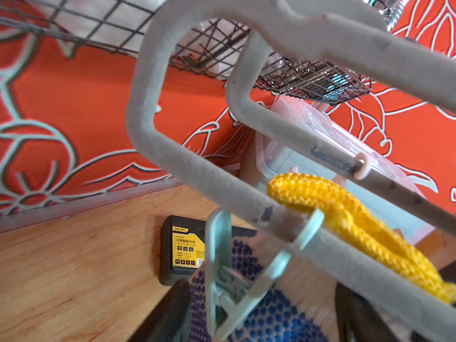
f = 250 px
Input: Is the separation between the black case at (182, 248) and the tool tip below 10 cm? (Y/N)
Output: N
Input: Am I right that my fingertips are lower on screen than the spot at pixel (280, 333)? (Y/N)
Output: N
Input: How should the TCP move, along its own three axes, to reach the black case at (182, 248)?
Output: 10.7 cm left, 18.2 cm down, 18.5 cm forward
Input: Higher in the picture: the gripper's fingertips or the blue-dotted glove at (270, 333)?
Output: the gripper's fingertips
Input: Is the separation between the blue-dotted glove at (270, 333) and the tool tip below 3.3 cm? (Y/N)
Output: Y
